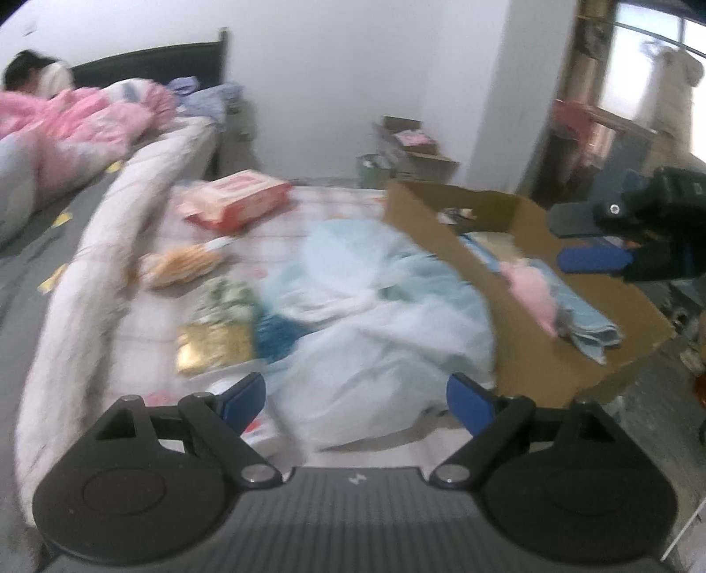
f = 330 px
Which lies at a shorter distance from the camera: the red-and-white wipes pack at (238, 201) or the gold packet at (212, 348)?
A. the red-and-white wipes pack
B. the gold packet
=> B
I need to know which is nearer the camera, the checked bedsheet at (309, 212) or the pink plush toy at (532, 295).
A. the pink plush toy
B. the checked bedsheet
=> A
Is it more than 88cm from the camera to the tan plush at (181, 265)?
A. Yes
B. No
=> B
